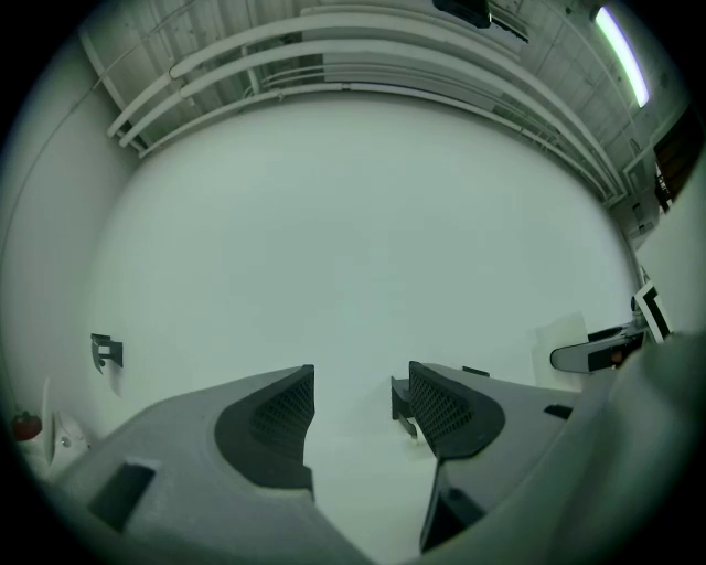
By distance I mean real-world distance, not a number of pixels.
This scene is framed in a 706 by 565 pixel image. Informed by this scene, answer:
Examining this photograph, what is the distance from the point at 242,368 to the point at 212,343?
0.332 ft

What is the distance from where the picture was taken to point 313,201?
0.423 metres

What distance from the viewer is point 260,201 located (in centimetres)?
42.9

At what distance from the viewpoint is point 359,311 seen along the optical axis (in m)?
0.341

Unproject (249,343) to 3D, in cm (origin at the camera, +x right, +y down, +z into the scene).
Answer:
(-23.1, 13.5, 31.7)

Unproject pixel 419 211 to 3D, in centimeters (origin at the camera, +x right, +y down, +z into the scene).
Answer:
(17.4, -19.2, 41.5)

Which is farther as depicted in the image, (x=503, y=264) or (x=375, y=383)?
(x=503, y=264)

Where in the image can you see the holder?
(398, 401)

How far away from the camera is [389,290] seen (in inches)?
13.94

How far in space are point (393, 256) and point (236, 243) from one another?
1.343 ft

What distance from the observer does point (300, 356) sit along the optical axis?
0.314 metres

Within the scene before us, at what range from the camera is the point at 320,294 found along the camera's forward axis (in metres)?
0.350

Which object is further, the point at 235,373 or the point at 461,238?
the point at 461,238

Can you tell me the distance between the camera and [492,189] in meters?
0.467

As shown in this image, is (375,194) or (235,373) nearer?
(235,373)

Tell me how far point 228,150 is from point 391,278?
0.883 meters

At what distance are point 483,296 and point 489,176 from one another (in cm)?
51.8

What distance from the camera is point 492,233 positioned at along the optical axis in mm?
407
